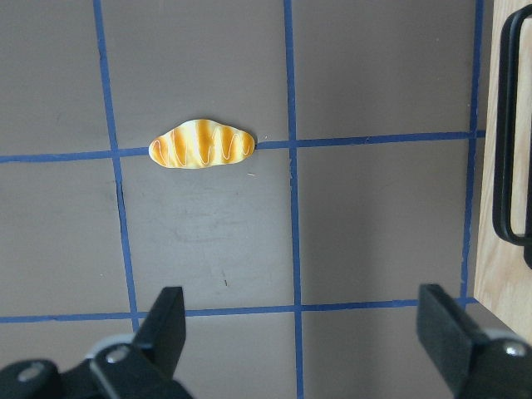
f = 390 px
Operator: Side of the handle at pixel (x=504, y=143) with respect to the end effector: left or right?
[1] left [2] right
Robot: 2
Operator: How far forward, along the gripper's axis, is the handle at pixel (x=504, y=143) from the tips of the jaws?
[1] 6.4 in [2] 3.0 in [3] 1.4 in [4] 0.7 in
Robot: 1
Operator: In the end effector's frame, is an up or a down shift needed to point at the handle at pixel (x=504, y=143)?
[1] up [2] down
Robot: 1
